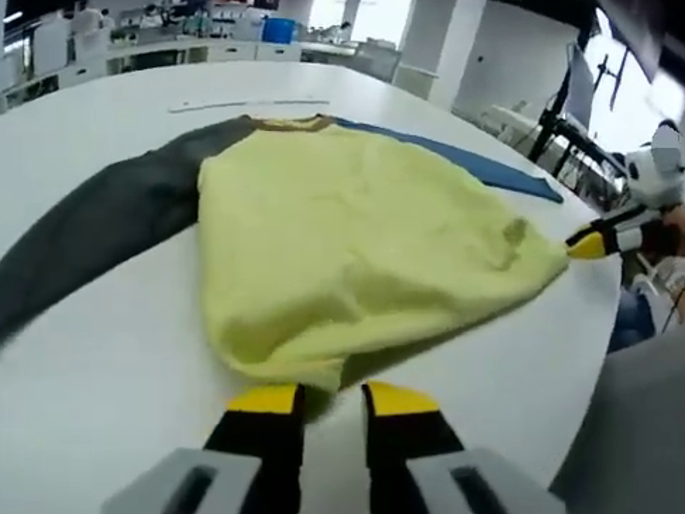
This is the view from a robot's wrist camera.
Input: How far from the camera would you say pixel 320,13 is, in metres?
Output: Roughly 4.934 metres.
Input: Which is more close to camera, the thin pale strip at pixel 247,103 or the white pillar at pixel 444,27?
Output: The thin pale strip.
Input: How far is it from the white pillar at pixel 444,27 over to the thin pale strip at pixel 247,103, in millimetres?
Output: Roughly 4340 millimetres.
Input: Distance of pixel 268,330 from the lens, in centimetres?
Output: Roughly 12.5 centimetres.
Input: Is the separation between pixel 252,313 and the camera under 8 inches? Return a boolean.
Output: True
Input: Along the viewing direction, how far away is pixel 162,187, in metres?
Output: Roughly 0.208 metres.
